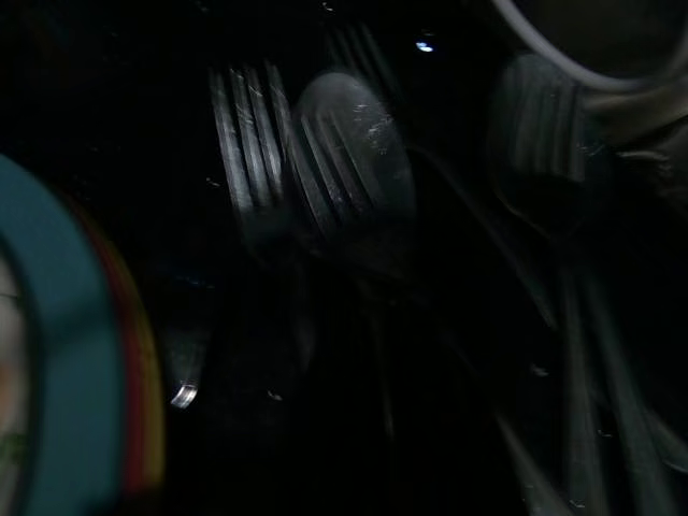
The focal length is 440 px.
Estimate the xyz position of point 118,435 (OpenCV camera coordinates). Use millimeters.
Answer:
(-40, 32, 77)

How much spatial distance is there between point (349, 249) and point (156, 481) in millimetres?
66

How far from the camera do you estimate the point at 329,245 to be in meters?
0.114

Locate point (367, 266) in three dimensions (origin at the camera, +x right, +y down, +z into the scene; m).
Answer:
(0.005, 0.003, 0.116)

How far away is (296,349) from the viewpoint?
0.352 ft

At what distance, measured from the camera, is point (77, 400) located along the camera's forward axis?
0.079 m

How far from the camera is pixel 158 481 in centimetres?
7.8

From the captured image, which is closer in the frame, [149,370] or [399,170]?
[149,370]

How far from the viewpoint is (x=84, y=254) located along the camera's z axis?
0.289 ft

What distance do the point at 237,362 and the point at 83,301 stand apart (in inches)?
1.43

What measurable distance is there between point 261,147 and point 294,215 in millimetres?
24

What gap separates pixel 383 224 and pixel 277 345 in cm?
4.2

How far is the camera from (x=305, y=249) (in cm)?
11.5

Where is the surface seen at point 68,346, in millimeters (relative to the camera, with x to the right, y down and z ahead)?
(-53, 17, 82)

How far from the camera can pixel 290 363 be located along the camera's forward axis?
4.21 inches

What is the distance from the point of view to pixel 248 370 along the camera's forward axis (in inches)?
4.15

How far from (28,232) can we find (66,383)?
0.111 feet

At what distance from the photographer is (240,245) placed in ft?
0.390

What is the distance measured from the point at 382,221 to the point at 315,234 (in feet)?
0.061

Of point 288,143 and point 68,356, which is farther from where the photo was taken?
point 288,143

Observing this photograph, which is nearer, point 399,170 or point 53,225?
point 53,225
